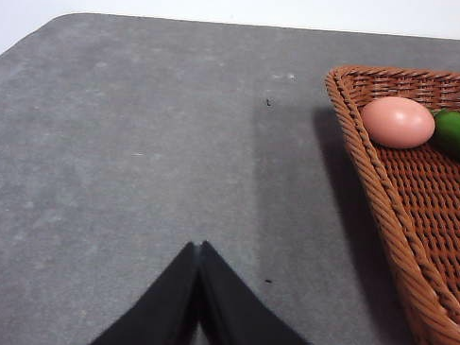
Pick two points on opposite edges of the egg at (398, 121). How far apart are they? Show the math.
True span ≈ 4.4 cm
Edges: (398, 96), (398, 147)
Span in the image = 147 - 96 = 51 px
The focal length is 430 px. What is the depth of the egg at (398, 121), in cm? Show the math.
Distance = focal length * true span / span in the image = 430 * 4.4 / 51 = 37.1 cm
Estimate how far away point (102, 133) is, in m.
0.405
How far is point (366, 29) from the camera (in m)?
0.695
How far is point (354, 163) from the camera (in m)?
0.279
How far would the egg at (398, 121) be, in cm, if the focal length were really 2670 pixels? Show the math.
Distance = focal length * true span / span in the image = 2670 * 4.4 / 51 = 230.4 cm
